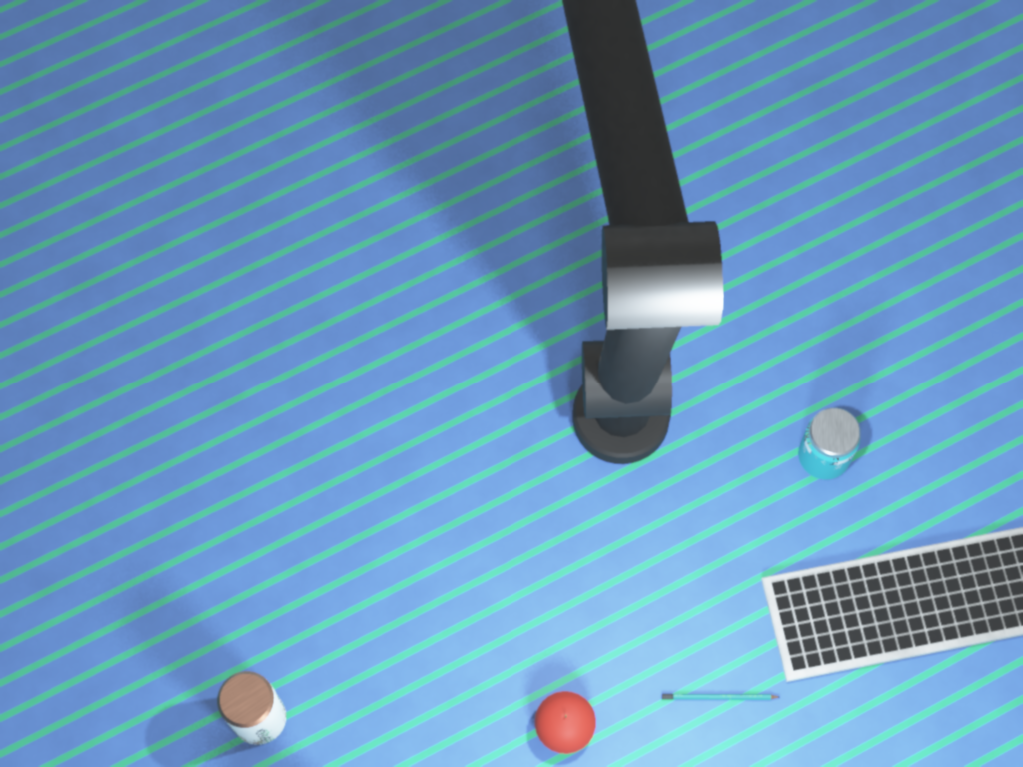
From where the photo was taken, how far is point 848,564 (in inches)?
92.72

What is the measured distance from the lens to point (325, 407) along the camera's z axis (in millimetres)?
2449

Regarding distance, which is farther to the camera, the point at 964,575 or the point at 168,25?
the point at 168,25

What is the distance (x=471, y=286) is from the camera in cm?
250.5

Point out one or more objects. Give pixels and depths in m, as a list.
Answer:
- keyboard (897, 604): 2.337 m
- pencil (718, 696): 2.308 m

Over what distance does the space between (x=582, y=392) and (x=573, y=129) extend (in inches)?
15.50

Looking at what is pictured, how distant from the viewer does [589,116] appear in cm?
182.5

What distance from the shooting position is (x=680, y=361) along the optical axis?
246.6cm

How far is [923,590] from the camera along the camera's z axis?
92.11 inches

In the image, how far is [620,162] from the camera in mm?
1768

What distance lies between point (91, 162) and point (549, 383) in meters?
0.694

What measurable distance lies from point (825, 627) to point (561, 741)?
35.6 cm

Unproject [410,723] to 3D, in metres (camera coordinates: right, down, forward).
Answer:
(-0.123, 0.411, 2.308)

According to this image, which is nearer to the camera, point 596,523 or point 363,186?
point 596,523

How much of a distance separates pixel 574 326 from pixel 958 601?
59.5cm

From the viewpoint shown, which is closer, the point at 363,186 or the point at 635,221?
the point at 635,221

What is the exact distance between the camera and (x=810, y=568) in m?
2.356

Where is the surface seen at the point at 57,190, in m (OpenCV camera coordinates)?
(-0.609, -0.259, 2.560)
